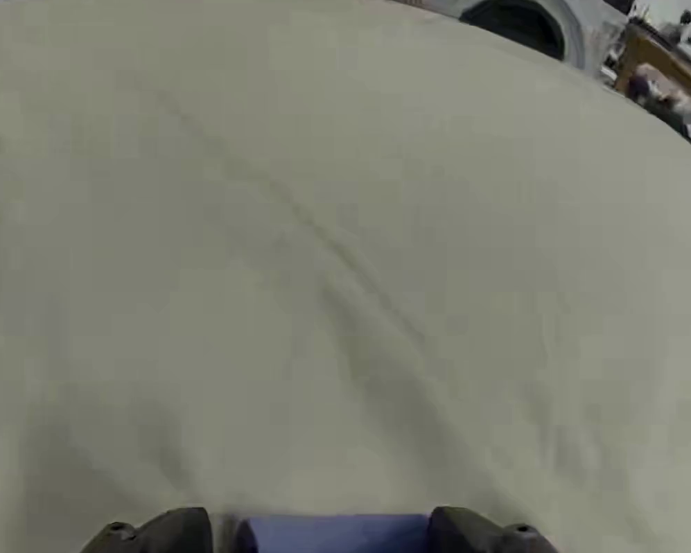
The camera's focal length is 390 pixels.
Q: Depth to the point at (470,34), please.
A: It's 58.5 centimeters away.
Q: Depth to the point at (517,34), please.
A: It's 93.9 centimeters away.
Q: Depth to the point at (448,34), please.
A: It's 52.3 centimeters away.
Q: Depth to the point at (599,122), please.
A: It's 44.6 centimeters away.
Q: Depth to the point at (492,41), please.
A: It's 60.3 centimeters away.
